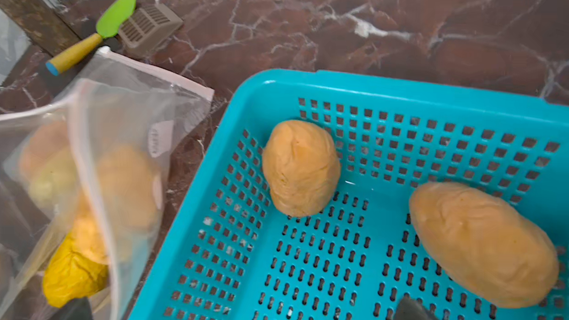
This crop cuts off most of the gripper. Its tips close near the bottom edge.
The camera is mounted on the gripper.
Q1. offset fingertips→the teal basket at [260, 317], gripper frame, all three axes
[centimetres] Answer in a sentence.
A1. It's 1.7 cm to the right, 16.7 cm down and 11.4 cm forward.

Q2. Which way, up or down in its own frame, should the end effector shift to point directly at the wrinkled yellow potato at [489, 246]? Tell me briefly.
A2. Move the gripper down.

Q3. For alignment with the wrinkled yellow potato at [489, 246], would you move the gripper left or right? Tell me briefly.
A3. Right, no doubt.

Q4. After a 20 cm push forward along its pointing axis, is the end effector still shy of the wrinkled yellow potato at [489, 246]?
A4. No

